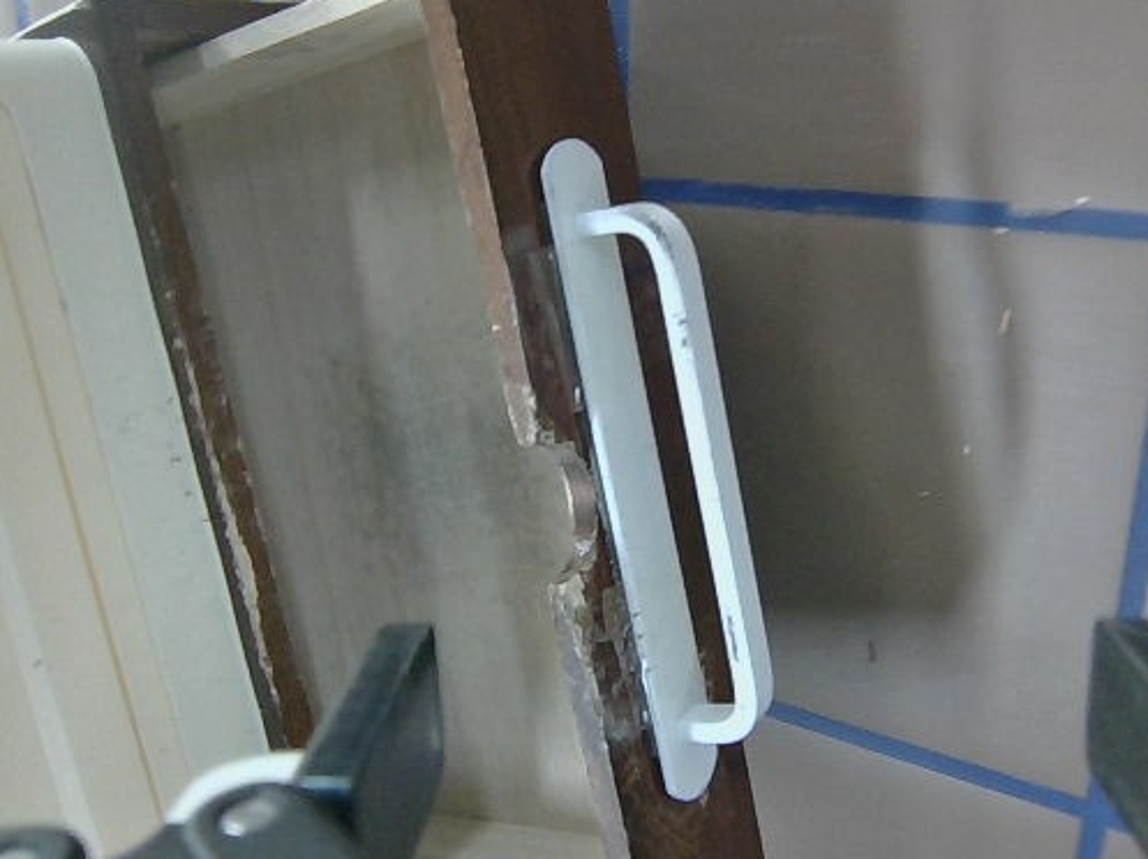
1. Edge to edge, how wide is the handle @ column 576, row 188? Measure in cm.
3.8 centimeters
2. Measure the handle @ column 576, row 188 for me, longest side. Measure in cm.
16.0 centimeters
